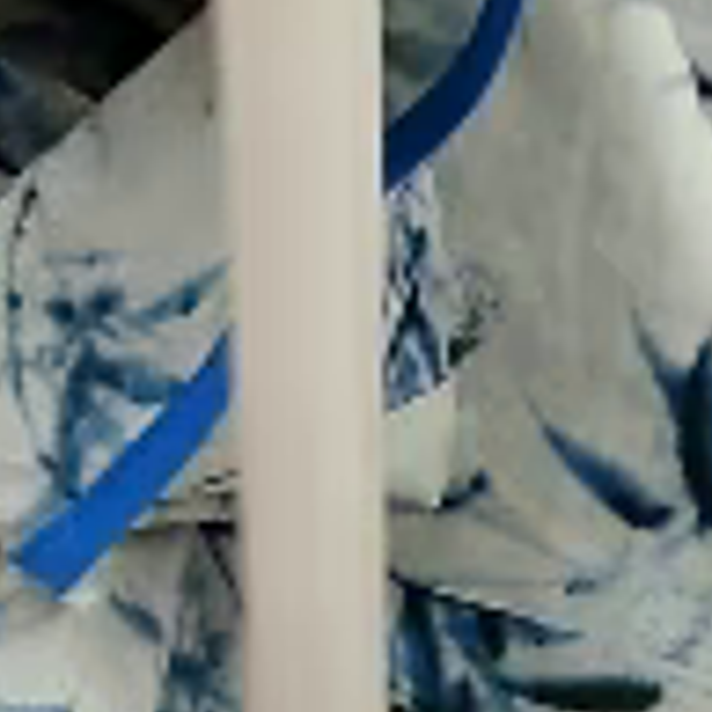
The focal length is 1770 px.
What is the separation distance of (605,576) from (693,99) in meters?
0.092

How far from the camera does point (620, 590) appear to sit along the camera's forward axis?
0.306 m

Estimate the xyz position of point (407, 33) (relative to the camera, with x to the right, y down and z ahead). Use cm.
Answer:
(0.9, -5.7, 31.9)

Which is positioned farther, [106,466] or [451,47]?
[451,47]

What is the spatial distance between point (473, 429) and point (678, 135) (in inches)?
2.66

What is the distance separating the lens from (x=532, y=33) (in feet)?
1.086

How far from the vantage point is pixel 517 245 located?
321 mm

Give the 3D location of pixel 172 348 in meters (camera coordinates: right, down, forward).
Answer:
(-0.027, -0.001, 0.256)

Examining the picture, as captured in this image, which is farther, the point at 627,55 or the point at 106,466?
the point at 627,55

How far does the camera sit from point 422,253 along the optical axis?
0.296 meters

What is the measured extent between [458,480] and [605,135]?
0.070 meters

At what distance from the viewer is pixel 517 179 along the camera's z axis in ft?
1.065

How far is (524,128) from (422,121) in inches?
0.92

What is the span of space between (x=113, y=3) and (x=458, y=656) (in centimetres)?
12.5

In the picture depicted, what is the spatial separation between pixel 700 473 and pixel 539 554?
0.033 metres

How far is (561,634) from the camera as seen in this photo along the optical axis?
301 millimetres

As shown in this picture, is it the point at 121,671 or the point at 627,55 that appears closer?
the point at 121,671

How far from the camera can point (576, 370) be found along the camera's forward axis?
0.317 metres

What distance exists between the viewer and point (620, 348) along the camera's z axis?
31.9 cm

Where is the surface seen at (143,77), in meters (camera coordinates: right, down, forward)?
(-0.032, -0.041, 0.265)

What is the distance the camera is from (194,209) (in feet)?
0.860
